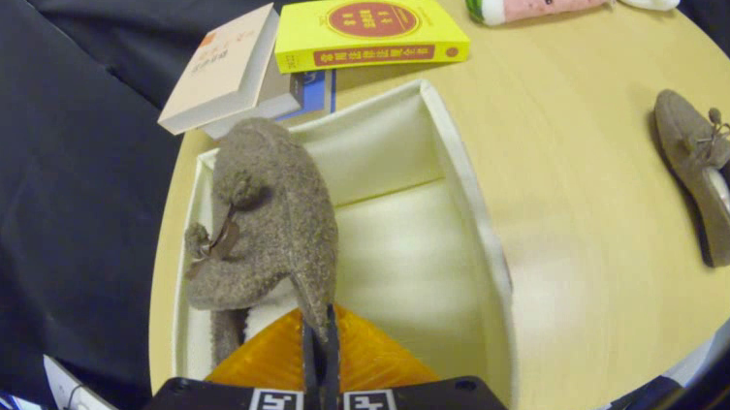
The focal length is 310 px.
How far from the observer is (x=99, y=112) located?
57.9cm

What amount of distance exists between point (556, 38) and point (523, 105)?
0.193 metres

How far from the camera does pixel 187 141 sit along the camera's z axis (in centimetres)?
52.6

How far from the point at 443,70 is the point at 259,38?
0.289 metres

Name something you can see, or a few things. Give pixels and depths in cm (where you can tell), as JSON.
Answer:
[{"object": "open storage box", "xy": [477, 223]}, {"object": "book covers", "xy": [370, 30], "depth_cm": 36.9}]

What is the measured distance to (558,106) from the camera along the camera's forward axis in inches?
12.49

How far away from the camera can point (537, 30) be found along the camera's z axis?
37.4 centimetres

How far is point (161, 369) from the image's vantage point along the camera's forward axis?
306 mm

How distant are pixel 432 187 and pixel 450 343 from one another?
0.174 metres

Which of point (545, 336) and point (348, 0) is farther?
point (348, 0)

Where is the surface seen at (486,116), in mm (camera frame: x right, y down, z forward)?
(150, -117, 345)

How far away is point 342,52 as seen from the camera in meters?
0.364

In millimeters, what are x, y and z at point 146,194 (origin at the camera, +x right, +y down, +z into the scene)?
(-619, -16, 737)

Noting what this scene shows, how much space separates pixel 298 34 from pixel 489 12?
30.5 centimetres

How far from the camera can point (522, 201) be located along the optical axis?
0.288 m

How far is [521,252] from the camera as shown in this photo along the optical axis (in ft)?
0.877

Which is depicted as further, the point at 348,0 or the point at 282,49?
the point at 348,0

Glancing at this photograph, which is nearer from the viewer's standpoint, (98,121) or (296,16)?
(296,16)
